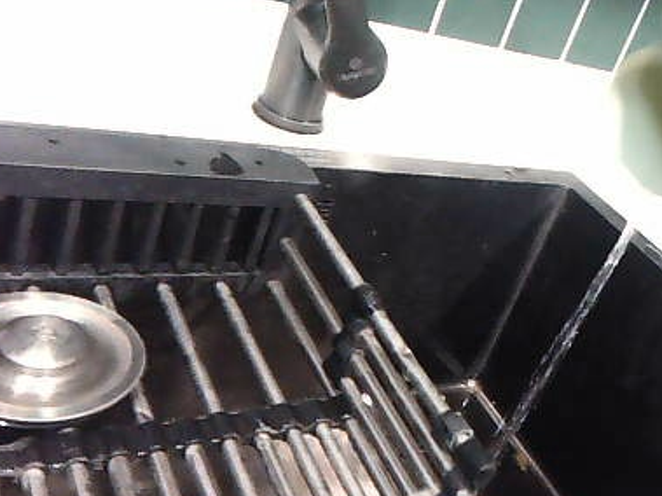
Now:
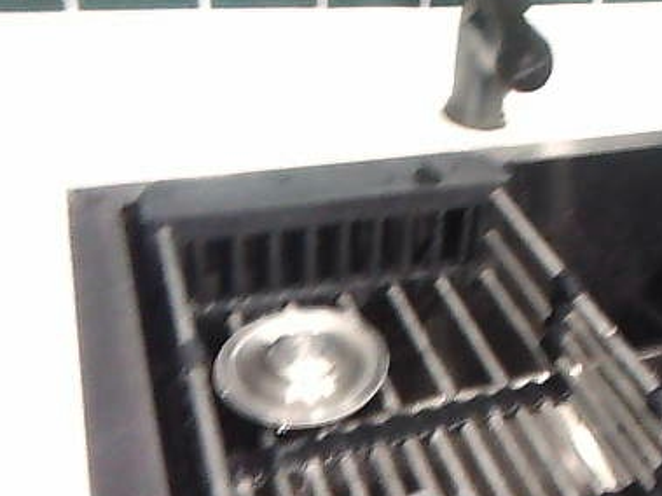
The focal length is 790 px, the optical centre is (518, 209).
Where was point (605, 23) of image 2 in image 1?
[436, 54]
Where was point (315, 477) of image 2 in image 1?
[35, 483]
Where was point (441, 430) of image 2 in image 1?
[198, 444]
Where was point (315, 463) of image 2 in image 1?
[38, 467]
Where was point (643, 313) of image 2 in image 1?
[432, 349]
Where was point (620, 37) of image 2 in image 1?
[449, 71]
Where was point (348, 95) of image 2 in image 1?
[146, 70]
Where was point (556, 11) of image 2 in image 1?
[389, 31]
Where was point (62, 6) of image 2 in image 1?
out of view
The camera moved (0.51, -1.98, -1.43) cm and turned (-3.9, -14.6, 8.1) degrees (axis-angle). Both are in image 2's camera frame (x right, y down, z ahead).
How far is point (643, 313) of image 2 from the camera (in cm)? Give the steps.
Same point in image 1: (432, 349)
Lens distortion: small
With the camera's turn undone = (432, 349) rotated by (3.9, 14.6, -8.1) degrees = (651, 291)
Shift in y = 291 - 313 = -22 px
Pixels from centre = 291 - 209 = 82 px
Depth = (focal length * move down - pixels from centre * move ahead) / shift = (790 * (-1.98) - 82 * (-1.43)) / (-22) = (-1564.2 - (-117.26)) / (-22) = -1446.94 / (-22) = 65.8 cm
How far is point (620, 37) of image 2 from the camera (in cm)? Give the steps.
Same point in image 1: (449, 71)
Lens distortion: small
With the camera's turn undone = (449, 71) rotated by (3.9, 14.6, -8.1) degrees = (628, 10)
Shift in y = 10 - 37 = -27 px
Pixels from centre = 10 - 209 = -199 px
Depth = (focal length * move down - pixels from centre * move ahead) / shift = (790 * (-1.98) - (-199) * (-1.43)) / (-27) = (-1564.2 - 284.57) / (-27) = -1848.77 / (-27) = 68.5 cm
